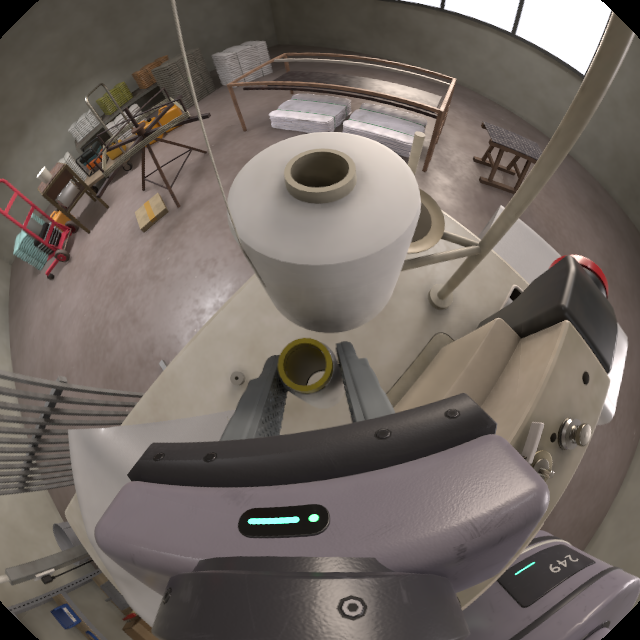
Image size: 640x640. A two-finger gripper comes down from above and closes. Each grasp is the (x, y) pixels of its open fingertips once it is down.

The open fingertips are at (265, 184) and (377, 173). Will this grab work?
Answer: Yes

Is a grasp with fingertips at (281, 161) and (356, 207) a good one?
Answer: Yes

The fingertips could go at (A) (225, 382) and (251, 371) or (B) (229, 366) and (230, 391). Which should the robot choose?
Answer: A

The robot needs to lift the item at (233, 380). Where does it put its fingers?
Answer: [[236, 392], [240, 365]]

